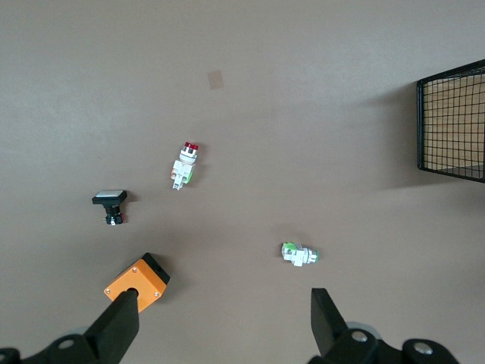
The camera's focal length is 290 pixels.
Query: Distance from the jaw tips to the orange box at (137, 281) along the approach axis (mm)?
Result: Still 332 millimetres.
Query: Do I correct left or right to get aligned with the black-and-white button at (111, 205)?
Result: Left, I think.
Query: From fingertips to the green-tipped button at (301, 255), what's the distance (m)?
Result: About 0.389 metres.
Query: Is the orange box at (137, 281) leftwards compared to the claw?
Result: Yes
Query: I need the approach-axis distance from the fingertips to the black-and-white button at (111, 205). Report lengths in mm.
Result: Around 357 millimetres forward.
